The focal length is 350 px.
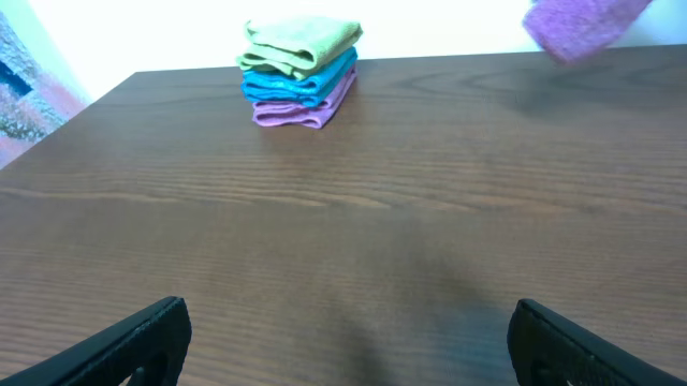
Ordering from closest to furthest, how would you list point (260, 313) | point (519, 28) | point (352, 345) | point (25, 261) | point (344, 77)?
point (352, 345) → point (260, 313) → point (25, 261) → point (344, 77) → point (519, 28)

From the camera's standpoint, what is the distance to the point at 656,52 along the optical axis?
493 mm

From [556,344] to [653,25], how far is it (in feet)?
2.13

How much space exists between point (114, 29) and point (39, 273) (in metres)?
0.52

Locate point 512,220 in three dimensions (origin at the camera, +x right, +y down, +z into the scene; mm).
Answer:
(142, 23, 297)

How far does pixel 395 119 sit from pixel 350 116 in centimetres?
6.0

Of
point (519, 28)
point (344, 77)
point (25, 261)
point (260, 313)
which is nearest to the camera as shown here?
point (260, 313)

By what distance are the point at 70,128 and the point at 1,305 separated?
331 mm

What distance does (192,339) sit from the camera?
250 millimetres

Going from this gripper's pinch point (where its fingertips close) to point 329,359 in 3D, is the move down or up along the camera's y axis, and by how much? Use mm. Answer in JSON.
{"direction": "down", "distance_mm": 76}

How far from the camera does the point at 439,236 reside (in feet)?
0.96

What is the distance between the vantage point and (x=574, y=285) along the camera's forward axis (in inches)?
9.72

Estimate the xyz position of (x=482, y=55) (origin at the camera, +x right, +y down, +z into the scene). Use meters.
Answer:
(0.216, -0.220, 0.551)

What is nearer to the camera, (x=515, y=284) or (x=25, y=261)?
(x=515, y=284)

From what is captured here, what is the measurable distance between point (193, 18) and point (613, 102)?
0.65m

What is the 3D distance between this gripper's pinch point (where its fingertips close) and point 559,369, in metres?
0.05

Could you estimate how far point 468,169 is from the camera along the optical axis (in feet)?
1.15

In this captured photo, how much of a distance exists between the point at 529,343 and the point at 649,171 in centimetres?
34.1

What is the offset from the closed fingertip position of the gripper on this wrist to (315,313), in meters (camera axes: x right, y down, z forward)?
(-0.022, 0.054, 0.159)

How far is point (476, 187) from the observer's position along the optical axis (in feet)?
1.09

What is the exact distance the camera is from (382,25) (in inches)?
22.15

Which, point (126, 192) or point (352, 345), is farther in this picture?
point (126, 192)

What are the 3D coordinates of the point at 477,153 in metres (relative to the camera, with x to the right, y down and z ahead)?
(0.139, -0.042, 0.369)

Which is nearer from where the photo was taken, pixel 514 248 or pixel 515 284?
pixel 515 284

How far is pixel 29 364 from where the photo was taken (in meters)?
0.25

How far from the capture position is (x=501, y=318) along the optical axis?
9.27 inches

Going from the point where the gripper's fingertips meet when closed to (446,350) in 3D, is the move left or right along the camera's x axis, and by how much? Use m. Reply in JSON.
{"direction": "right", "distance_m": 0.066}
